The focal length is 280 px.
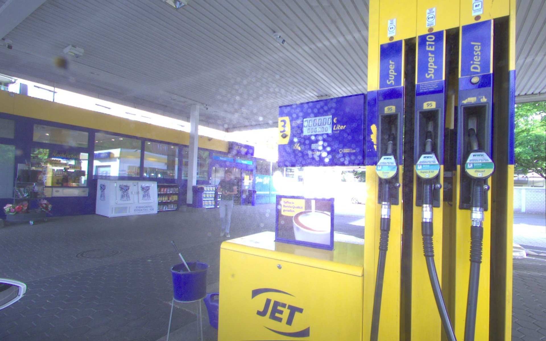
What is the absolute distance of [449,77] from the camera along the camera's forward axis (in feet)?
4.04

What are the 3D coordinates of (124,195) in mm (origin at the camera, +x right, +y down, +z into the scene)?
(-5198, 644, 9724)

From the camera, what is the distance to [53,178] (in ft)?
36.8

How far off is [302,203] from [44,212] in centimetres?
1619

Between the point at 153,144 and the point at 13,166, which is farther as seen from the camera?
the point at 153,144

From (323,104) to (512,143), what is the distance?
0.84 meters

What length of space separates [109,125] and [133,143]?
3.32 metres

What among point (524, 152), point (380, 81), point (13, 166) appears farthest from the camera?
point (13, 166)

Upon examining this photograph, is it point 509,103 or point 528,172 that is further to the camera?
point 509,103

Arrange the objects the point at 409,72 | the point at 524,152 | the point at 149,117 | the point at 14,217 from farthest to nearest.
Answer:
the point at 149,117
the point at 14,217
the point at 409,72
the point at 524,152

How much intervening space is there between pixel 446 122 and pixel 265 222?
9.90 metres

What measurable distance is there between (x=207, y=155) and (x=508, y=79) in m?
17.0

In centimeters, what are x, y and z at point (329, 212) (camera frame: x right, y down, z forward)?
(313, 201, 1571)

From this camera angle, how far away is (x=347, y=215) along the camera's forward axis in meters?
15.0

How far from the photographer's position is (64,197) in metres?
9.10

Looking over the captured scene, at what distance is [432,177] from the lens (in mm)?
1043

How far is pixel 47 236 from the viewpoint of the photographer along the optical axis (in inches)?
256

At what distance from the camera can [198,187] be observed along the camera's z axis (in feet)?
39.6

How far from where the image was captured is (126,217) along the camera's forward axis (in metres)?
9.52

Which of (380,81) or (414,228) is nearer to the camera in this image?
(380,81)

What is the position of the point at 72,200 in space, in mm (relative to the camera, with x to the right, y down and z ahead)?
(-6665, 782, 9277)

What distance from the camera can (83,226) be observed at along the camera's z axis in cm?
769

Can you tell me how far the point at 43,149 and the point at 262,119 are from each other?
9.32 m
